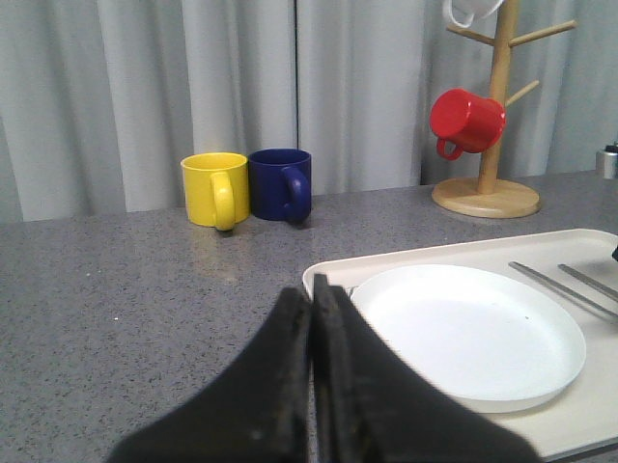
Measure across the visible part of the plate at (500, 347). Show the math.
Actual size: about 18.1 cm
Edge pixels: (384, 272), (563, 388)
Size in pixels = sqrt((563 - 384)^2 + (388 - 272)^2) = 213 px
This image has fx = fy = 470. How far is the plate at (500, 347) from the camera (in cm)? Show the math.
Distance = focal length * actual size / size in pixels = 470 * 18.1 / 213 = 39.9 cm
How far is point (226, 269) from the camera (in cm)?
52.2
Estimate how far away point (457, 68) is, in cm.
73.8
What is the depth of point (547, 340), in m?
0.392
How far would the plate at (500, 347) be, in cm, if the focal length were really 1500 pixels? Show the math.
Distance = focal length * actual size / size in pixels = 1500 * 18.1 / 213 = 127.5 cm
